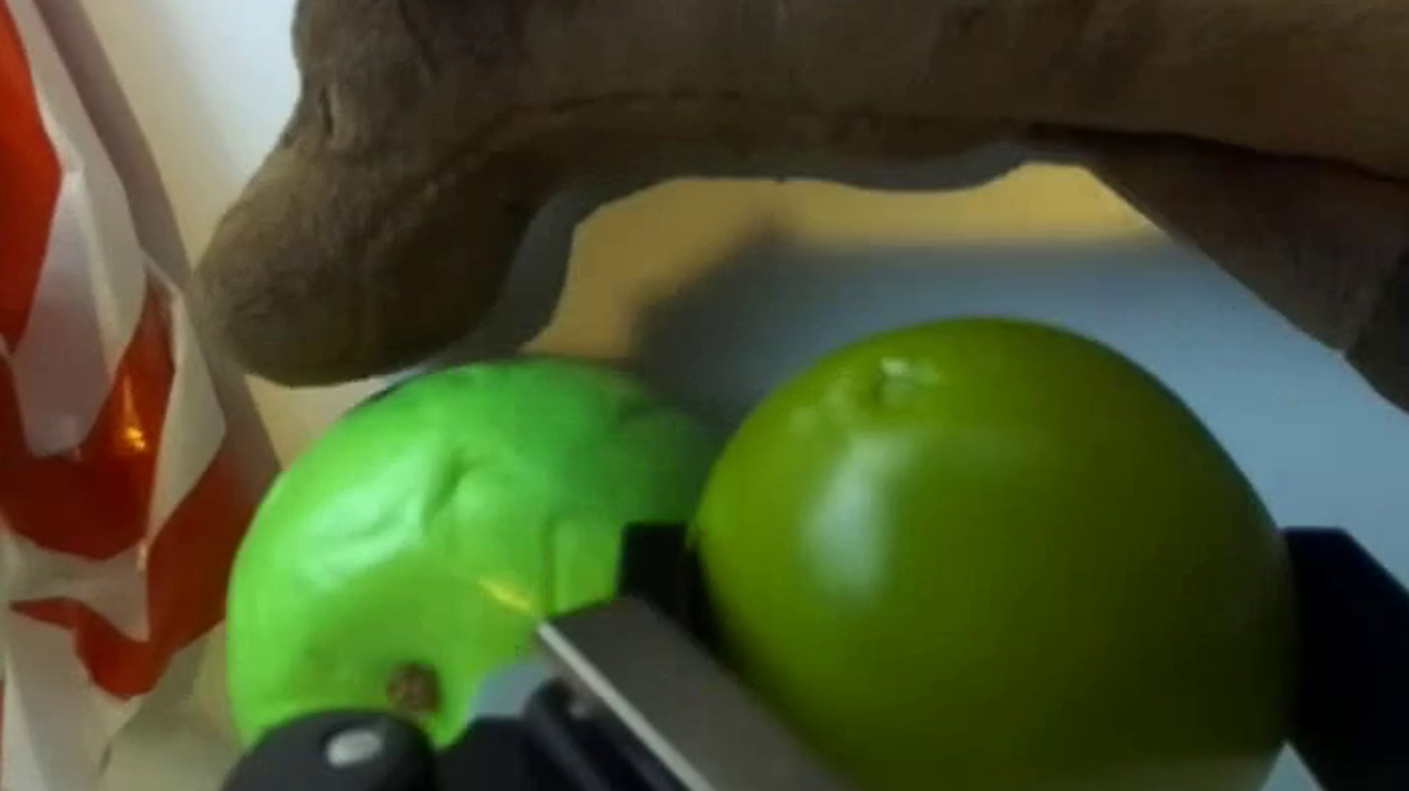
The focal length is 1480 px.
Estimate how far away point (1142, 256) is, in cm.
21.6
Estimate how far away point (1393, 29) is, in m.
0.166
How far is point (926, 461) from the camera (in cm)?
13.7
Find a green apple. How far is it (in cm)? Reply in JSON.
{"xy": [981, 534], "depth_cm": 13.4}
